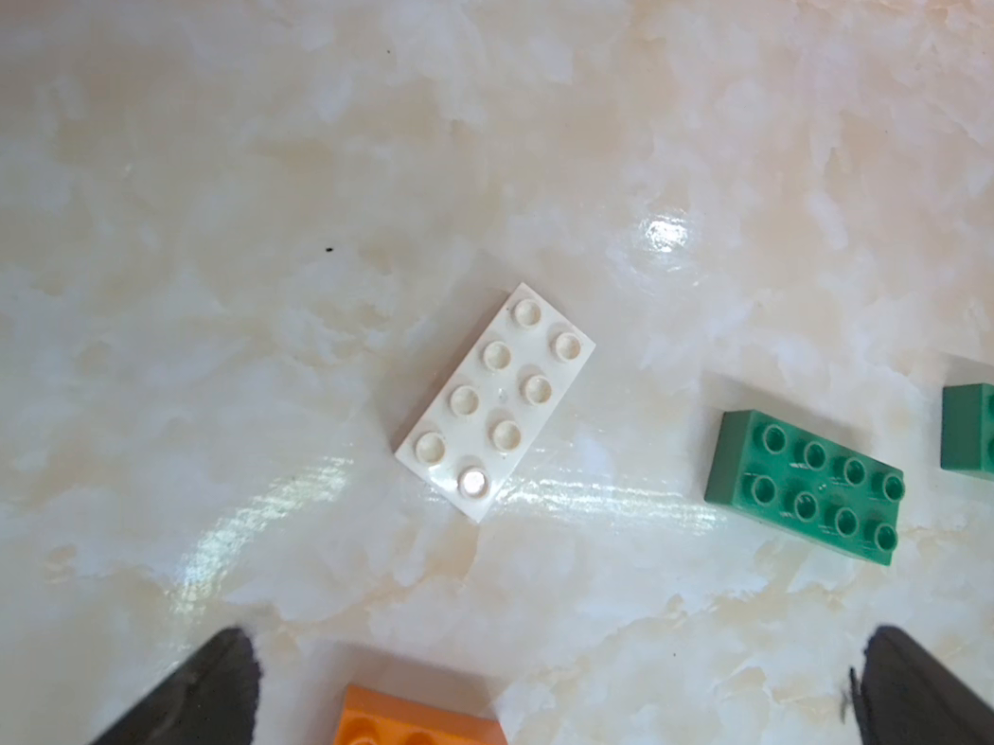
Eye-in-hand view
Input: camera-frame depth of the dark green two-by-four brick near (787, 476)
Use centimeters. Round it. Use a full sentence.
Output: Seen from the camera, the dark green two-by-four brick near (787, 476) lies at a depth of 22 cm.
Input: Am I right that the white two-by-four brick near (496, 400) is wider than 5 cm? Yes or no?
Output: no
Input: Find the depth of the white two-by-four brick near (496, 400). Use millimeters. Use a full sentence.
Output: The distance from the camera to the white two-by-four brick near (496, 400) is 196 mm.
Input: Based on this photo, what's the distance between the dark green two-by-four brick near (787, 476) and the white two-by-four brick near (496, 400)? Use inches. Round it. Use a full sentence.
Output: The direct distance between the dark green two-by-four brick near (787, 476) and the white two-by-four brick near (496, 400) works out to 4 in.
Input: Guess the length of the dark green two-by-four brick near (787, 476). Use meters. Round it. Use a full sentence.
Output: In real life, the dark green two-by-four brick near (787, 476) is about 0.07 m long.
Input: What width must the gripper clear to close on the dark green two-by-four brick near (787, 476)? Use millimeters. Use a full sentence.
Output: The real width of the dark green two-by-four brick near (787, 476) is roughly 31 mm.
